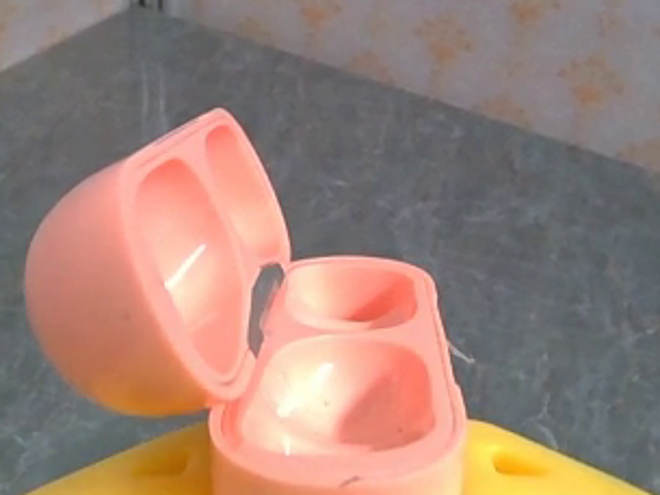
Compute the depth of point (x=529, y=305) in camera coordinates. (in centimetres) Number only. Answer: 56.7
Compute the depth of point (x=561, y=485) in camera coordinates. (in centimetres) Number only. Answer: 7.6
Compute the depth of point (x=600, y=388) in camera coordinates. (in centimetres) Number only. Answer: 51.6
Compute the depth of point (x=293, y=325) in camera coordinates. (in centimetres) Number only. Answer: 8.6
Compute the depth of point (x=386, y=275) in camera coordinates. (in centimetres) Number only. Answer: 10.8
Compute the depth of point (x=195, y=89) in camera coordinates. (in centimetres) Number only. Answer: 75.1
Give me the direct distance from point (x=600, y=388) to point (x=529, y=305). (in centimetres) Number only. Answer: 7.4
